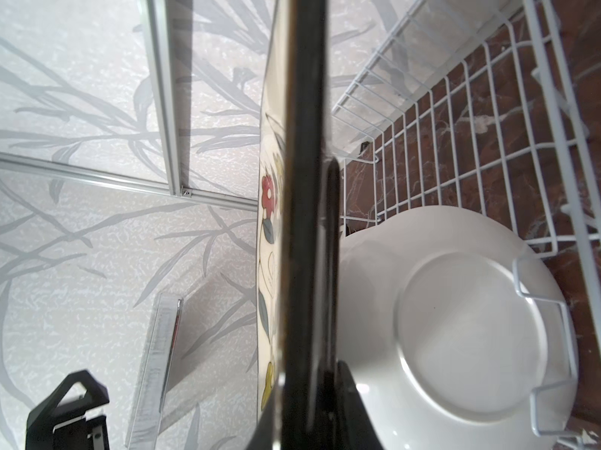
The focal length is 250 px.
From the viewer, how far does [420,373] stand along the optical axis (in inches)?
6.97

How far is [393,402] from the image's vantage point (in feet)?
0.593

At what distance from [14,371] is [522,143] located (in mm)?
1058

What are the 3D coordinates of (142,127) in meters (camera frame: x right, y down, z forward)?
(-0.348, -0.203, 0.580)

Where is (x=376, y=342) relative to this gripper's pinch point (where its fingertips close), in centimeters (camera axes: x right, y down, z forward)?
(5.5, 3.2, 9.5)

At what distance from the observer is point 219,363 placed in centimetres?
78.5

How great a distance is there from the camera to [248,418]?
77.7cm

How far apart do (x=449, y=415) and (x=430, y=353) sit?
3.8cm

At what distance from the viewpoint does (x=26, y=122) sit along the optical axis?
1.891 ft

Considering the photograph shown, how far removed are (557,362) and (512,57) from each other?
29.3 centimetres

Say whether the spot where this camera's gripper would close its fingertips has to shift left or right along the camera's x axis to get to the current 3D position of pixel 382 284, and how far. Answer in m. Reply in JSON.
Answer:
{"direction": "right", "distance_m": 0.063}

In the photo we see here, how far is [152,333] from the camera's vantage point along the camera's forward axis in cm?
72.2

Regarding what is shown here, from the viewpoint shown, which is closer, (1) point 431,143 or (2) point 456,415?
(2) point 456,415

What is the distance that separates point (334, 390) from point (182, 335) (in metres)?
0.823

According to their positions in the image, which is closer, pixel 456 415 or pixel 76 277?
pixel 456 415

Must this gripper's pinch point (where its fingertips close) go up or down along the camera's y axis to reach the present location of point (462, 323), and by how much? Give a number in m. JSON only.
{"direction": "down", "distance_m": 0.019}

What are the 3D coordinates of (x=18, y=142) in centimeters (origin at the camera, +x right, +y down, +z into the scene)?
(-68.4, -18.9, 64.7)

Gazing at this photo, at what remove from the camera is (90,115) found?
553 millimetres

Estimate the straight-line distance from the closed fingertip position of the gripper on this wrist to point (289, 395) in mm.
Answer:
47

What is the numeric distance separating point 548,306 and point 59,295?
0.969 metres

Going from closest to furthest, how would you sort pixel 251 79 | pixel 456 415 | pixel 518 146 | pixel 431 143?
1. pixel 456 415
2. pixel 518 146
3. pixel 431 143
4. pixel 251 79

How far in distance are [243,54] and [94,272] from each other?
2.261ft

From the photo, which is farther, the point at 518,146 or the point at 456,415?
the point at 518,146

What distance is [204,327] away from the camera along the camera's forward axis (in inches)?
31.23

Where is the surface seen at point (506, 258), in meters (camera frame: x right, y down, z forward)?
(0.168, 0.026, 0.200)

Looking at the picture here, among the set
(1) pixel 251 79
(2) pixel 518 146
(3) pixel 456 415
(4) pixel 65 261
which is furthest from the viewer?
(4) pixel 65 261

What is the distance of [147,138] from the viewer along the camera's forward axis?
617 millimetres
